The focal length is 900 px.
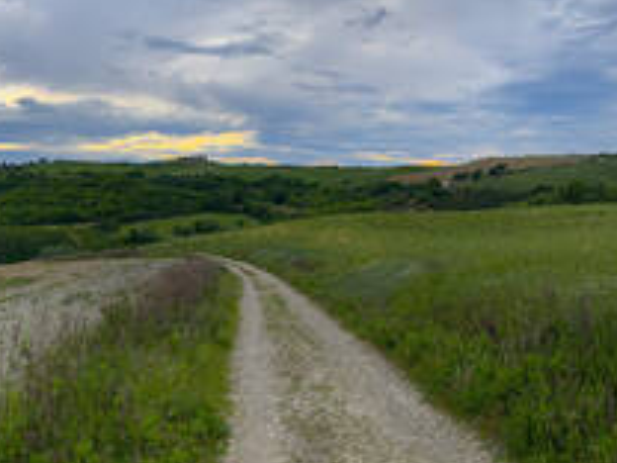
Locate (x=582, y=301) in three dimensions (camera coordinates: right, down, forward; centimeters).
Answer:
(433, 109, 1383)

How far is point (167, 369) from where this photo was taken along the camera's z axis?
1521 centimetres

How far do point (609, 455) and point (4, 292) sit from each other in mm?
45811

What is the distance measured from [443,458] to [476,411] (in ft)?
6.83

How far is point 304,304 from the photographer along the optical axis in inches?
1224

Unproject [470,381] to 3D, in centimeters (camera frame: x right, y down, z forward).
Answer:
(230, 209, 1244)

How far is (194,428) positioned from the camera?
11183 millimetres

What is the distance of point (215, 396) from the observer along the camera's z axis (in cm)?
1402

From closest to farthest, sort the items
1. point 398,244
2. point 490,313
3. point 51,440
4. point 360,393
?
point 51,440 → point 360,393 → point 490,313 → point 398,244

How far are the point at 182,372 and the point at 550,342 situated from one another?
614 cm

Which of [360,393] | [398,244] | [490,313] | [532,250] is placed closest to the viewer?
[360,393]

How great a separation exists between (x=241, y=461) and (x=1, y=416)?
2849 millimetres

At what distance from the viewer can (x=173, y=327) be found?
21.2m

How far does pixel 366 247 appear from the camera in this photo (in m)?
50.5

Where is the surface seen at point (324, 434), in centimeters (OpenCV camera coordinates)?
(25, 256, 1135)

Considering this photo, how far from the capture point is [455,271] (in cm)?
2590

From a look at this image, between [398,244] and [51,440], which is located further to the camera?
[398,244]

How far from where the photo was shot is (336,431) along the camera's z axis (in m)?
11.5

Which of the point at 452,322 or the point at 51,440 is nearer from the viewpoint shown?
the point at 51,440

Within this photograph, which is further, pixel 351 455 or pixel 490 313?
pixel 490 313

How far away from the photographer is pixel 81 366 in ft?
45.0

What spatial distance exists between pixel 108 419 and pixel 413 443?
3617mm

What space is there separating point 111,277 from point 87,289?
831 cm
